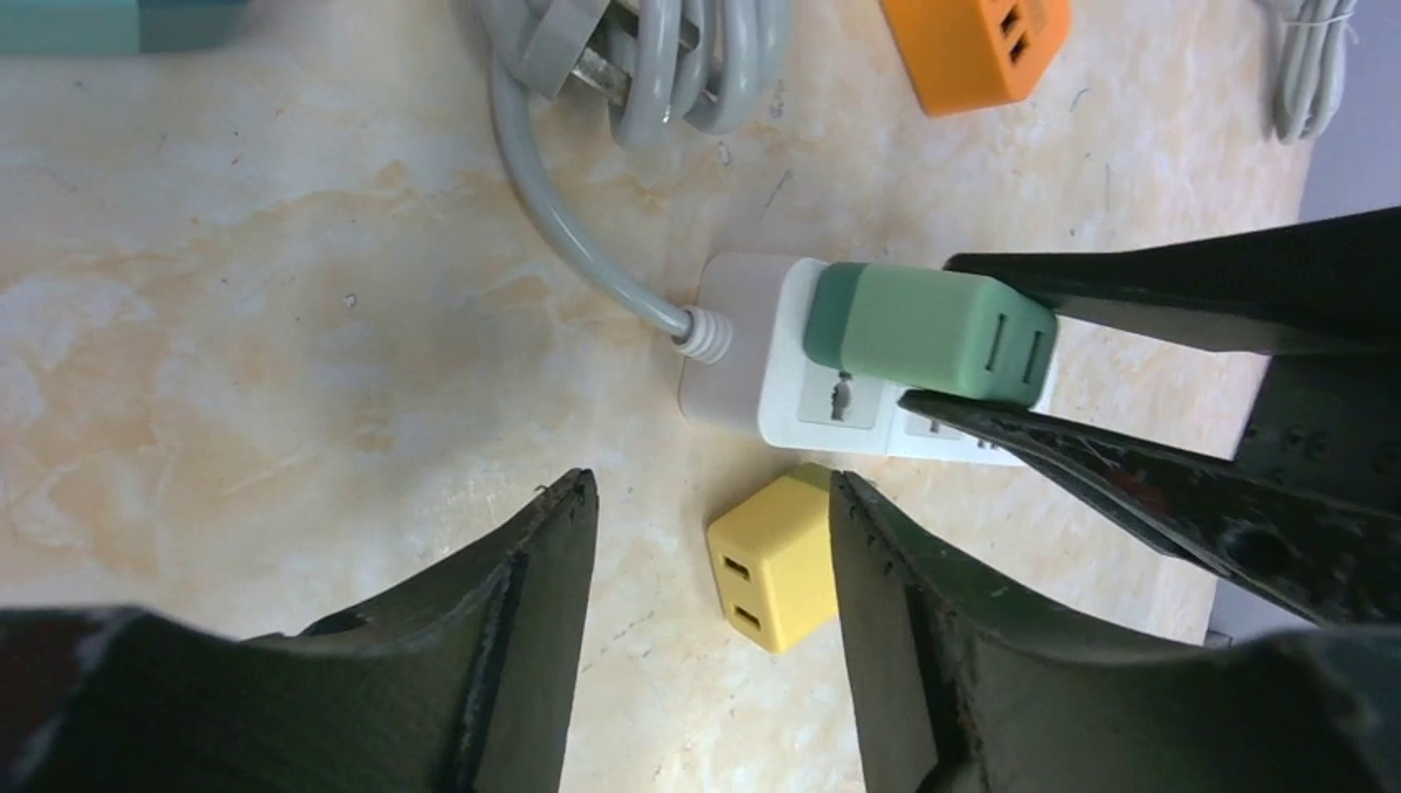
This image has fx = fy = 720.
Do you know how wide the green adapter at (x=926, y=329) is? roughly 25 mm
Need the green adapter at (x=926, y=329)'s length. roughly 56 mm
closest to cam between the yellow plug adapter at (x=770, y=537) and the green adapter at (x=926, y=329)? the green adapter
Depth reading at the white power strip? roughly 178 mm
